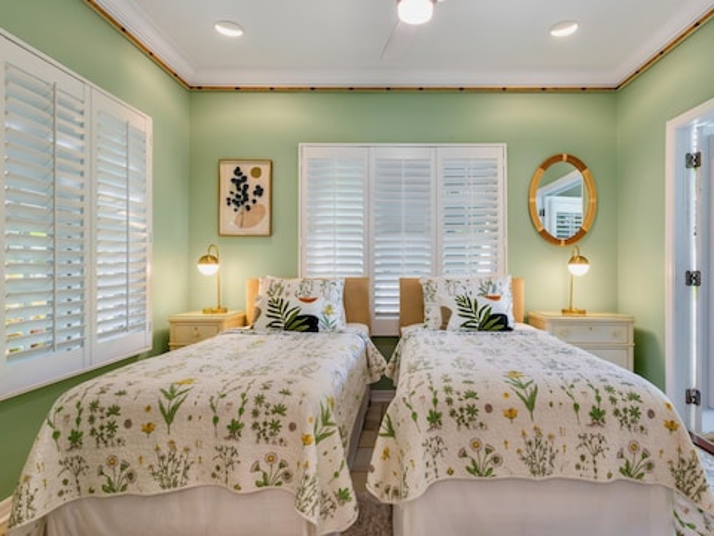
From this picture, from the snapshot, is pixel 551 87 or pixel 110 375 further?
pixel 551 87

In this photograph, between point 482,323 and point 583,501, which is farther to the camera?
point 482,323

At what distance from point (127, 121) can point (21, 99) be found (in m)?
0.80

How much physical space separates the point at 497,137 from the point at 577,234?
116cm

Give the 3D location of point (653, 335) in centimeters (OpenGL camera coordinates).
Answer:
(235, -54, -284)

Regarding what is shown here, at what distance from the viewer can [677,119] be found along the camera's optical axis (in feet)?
8.51

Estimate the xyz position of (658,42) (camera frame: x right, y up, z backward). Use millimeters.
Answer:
(2296, 1716, -2728)

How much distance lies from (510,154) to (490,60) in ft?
2.66

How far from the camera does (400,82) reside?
3484 mm

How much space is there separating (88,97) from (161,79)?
3.15ft

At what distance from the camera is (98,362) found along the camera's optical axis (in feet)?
8.63

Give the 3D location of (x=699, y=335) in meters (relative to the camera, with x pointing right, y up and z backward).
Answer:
(2.52, -0.50, -2.60)

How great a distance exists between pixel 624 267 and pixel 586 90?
1.66 meters

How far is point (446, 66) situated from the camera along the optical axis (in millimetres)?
3343

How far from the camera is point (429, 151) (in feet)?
11.6

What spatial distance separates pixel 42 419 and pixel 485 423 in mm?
2377

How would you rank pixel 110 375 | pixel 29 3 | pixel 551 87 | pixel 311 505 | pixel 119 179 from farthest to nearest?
pixel 551 87, pixel 119 179, pixel 29 3, pixel 110 375, pixel 311 505

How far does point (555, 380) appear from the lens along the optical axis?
1.56m

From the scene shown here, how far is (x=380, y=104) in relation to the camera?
11.8 ft

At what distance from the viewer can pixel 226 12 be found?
2.85 metres

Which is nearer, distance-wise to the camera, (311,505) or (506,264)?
(311,505)

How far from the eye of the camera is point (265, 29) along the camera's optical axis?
9.84 ft

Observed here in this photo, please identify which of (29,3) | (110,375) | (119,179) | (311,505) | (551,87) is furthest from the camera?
(551,87)
